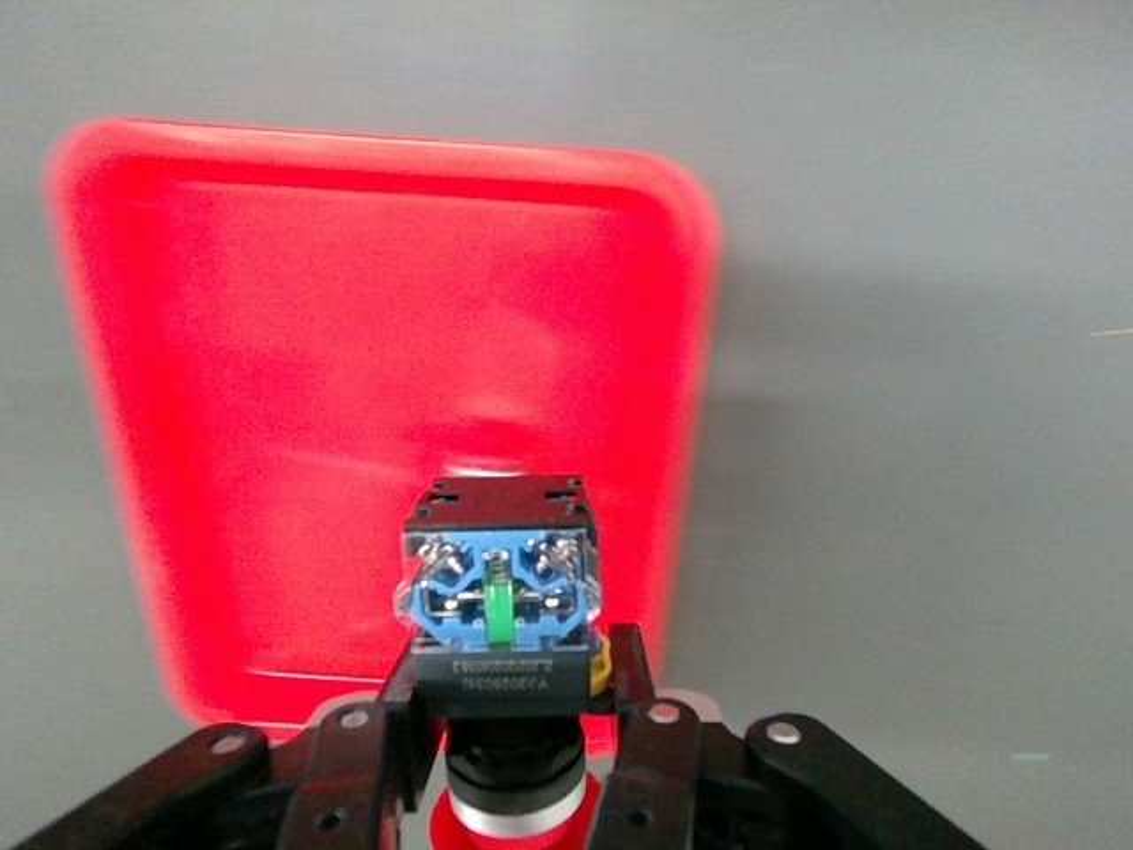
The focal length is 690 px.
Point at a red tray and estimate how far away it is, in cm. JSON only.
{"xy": [266, 355], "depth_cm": 33.3}
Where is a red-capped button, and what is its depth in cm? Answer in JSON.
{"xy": [500, 604], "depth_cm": 12.2}
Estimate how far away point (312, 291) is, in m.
0.320
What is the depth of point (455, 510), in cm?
13.1
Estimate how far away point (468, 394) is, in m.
0.341
